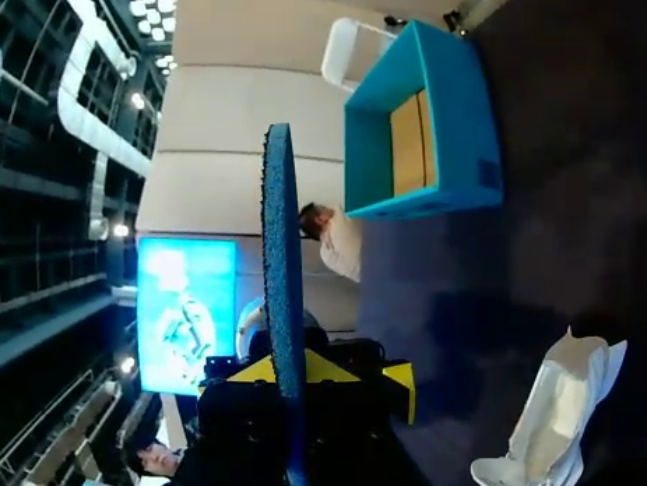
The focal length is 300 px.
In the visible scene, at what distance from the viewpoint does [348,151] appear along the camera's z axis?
2.316 feet

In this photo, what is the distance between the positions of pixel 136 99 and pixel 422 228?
20.842 feet

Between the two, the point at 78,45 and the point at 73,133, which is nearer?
the point at 78,45

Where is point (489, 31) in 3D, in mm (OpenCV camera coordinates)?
(304, -366, 355)

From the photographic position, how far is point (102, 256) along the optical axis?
500.5 centimetres

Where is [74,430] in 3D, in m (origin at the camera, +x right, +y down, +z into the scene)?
(-4.362, 3.457, 3.009)

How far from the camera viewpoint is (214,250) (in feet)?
5.666

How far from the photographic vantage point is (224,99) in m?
2.018

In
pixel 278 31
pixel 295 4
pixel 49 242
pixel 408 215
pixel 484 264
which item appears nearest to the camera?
pixel 484 264

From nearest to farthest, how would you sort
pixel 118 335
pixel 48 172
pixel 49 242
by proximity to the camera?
pixel 48 172
pixel 49 242
pixel 118 335

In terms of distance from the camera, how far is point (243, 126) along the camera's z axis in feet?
6.767

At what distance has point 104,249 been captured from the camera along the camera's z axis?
16.514 ft

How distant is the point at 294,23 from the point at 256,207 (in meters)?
1.370

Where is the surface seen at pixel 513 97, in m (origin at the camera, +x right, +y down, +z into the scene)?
(0.301, -0.223, 0.346)

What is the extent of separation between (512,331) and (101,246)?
684.2 cm

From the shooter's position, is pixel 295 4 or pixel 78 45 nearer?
pixel 295 4

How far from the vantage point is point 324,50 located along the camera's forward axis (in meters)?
1.958

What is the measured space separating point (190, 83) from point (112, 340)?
18.939 feet

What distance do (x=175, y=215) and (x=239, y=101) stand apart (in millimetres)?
1035

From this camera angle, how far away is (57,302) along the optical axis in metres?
3.662

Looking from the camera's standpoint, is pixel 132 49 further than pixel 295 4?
Yes

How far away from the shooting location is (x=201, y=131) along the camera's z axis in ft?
6.481

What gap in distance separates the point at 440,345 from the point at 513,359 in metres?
0.191
